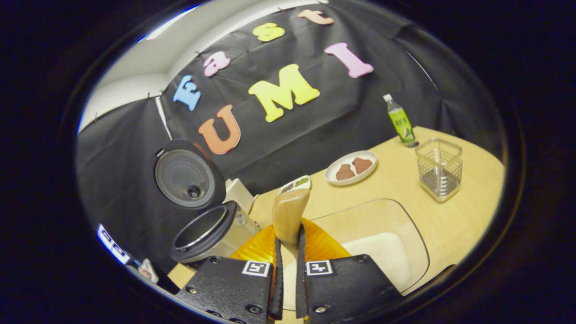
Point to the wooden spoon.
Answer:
(289, 215)

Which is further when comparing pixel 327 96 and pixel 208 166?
pixel 327 96

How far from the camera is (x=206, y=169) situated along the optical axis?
34.1 cm

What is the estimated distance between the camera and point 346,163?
57.9 cm

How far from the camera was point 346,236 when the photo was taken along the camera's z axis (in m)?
0.24

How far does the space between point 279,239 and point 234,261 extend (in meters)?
0.05

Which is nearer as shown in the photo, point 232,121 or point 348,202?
point 348,202

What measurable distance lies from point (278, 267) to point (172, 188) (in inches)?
16.79

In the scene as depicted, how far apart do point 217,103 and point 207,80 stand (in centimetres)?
24.7

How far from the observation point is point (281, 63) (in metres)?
0.65

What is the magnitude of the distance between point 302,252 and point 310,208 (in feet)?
1.24

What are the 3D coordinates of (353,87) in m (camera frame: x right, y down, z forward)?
(0.344, -0.469, 0.601)

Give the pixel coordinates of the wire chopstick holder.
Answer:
(439, 169)

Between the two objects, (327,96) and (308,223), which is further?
(327,96)

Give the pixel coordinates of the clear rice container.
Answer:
[382, 252]

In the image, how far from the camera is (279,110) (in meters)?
0.75

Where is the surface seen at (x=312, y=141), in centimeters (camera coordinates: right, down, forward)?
(12.9, -14.1, 76.0)

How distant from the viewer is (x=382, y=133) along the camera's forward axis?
0.65m

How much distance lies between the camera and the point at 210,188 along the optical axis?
13.86 inches

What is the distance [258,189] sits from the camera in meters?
0.87
